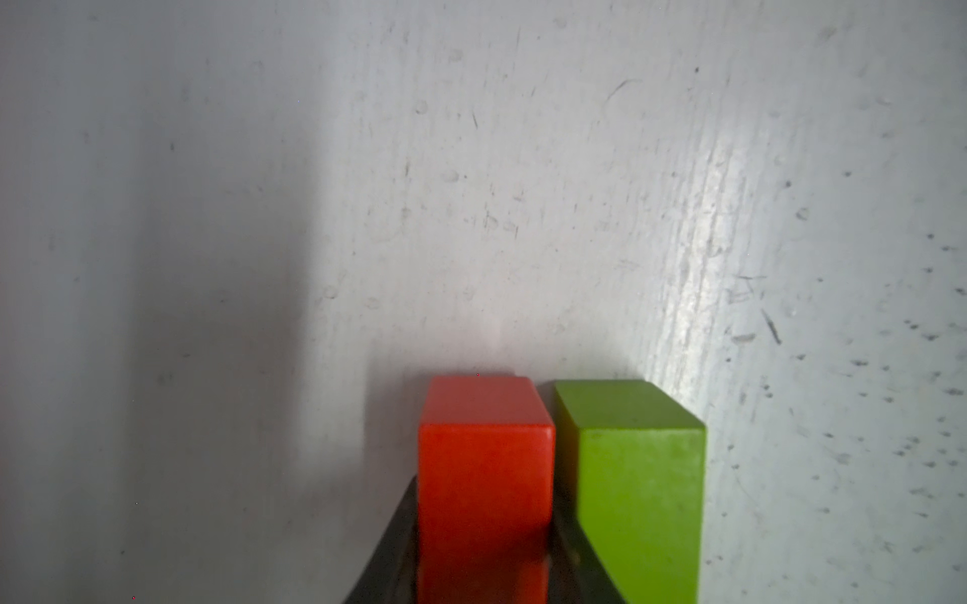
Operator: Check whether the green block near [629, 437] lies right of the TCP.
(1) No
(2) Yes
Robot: 2
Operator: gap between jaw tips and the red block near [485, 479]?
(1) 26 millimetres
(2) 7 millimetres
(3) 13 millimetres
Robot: 1
